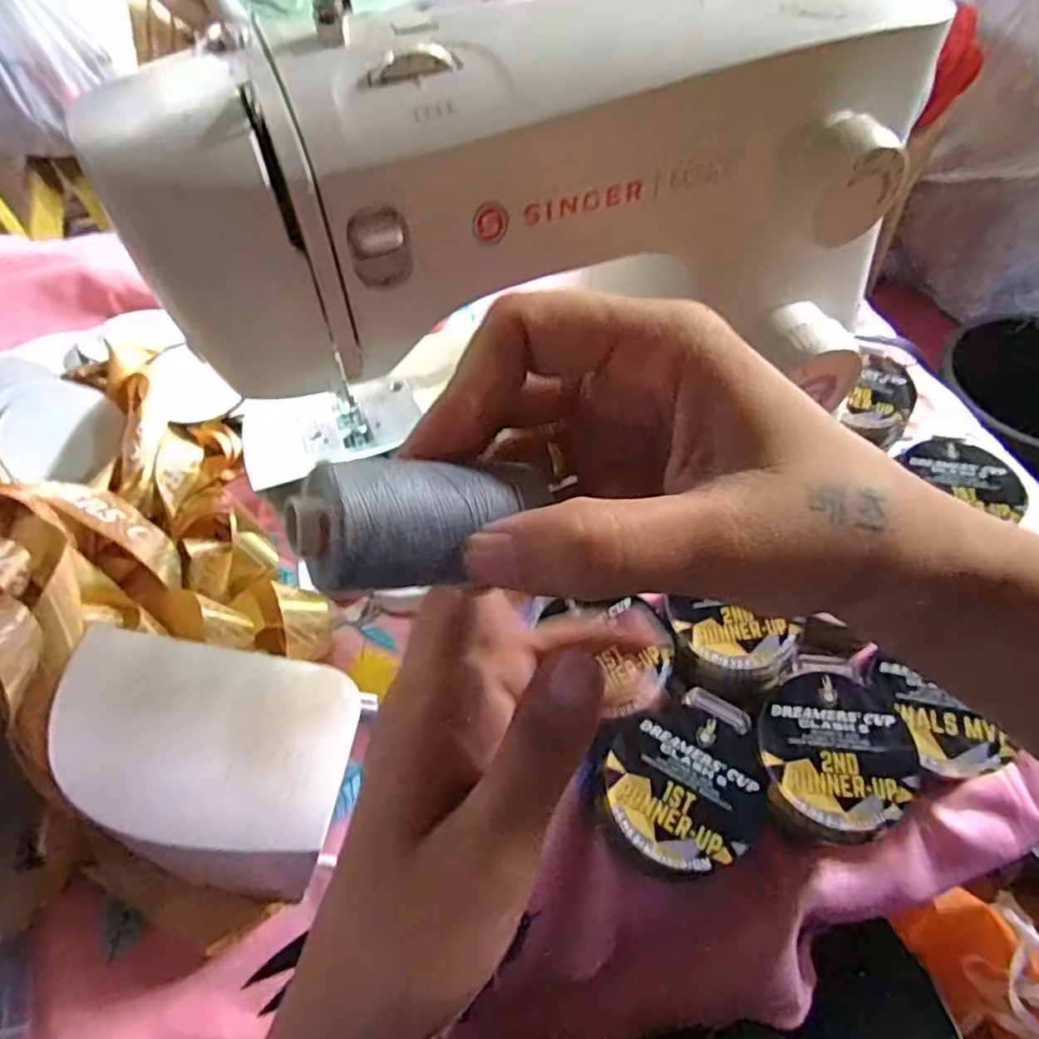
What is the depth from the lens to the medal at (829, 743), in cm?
33.0
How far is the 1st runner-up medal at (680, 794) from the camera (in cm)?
32.1
